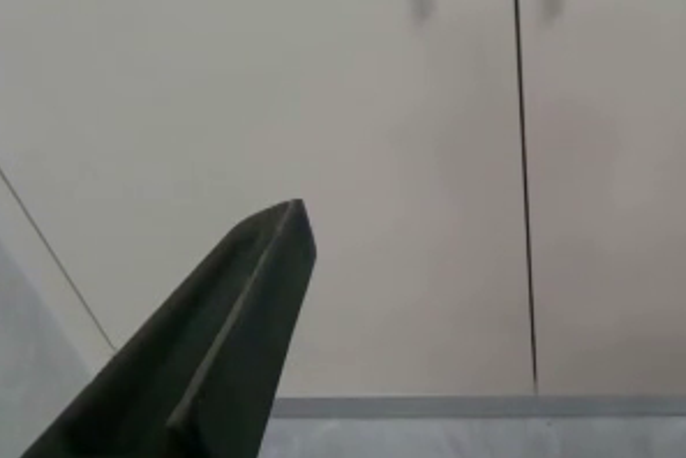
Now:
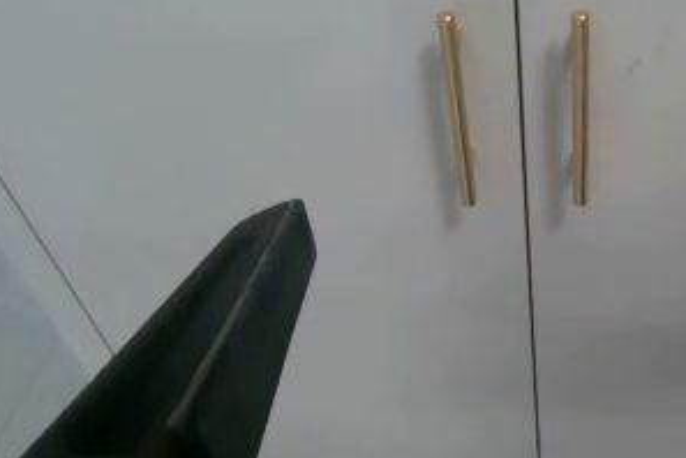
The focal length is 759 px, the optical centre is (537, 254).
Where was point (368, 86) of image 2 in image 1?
out of view
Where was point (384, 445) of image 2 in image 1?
[353, 336]
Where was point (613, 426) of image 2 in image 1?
[620, 311]
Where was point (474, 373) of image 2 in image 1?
[456, 235]
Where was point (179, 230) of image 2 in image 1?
[88, 21]
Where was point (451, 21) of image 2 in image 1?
out of view
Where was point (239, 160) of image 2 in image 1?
out of view
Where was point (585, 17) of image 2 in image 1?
out of view
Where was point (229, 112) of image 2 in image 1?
out of view
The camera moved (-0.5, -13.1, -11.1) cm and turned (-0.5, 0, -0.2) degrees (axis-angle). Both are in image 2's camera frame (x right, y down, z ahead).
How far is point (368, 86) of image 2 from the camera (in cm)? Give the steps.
Same point in image 1: out of view, so can't triangulate
Depth by eye: about 49.8 cm
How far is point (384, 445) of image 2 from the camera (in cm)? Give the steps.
Same point in image 1: (353, 336)
Lens distortion: small
Without the rotation = (353, 336) rotated by (0.5, 0, 0.2) degrees = (353, 329)
Shift in y = 329 - 445 = -116 px
Pixels from centre = 329 - 254 = 75 px
Depth = (focal length * move down - pixels from centre * move ahead) / shift = (759 * (-13.1) - 75 * (-11.1)) / (-116) = (-9942.9 - (-832.5)) / (-116) = -9110.4 / (-116) = 78.5 cm
